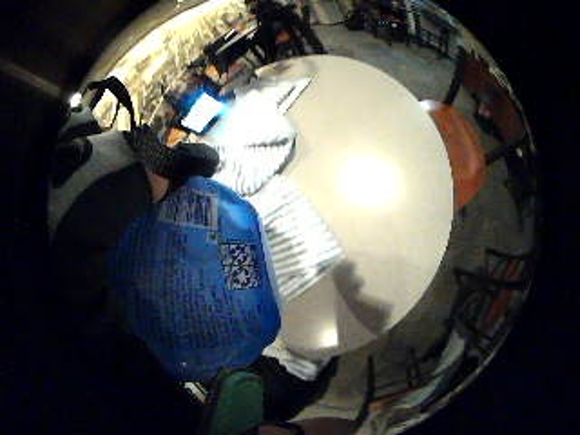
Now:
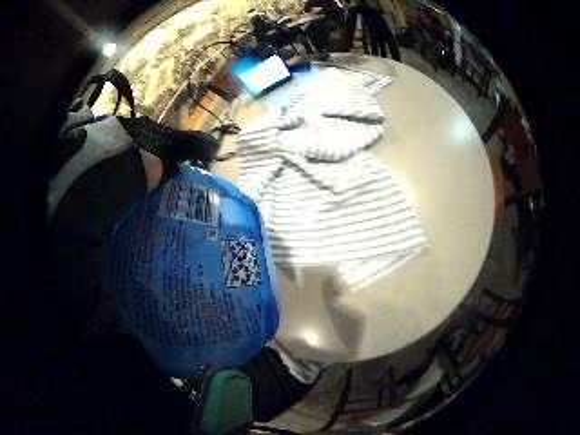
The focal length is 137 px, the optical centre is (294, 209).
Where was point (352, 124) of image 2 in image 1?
[266, 150]
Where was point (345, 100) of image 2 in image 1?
[260, 126]
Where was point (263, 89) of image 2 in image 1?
[203, 128]
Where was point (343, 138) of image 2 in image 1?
[257, 169]
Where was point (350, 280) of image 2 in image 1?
[286, 291]
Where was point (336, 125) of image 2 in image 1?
[253, 156]
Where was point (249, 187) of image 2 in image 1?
hidden
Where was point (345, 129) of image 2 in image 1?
[260, 158]
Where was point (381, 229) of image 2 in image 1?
[299, 247]
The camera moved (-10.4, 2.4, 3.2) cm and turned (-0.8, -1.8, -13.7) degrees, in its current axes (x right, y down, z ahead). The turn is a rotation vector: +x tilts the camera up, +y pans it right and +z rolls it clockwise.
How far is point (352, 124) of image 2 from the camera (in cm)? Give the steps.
Match in image 1: (266, 150)
Lens distortion: too large to triangulate
Estimated depth ≈ 17.9 cm
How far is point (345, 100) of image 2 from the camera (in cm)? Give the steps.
Match in image 1: (260, 126)
Lens distortion: too large to triangulate
Estimated depth ≈ 18.1 cm
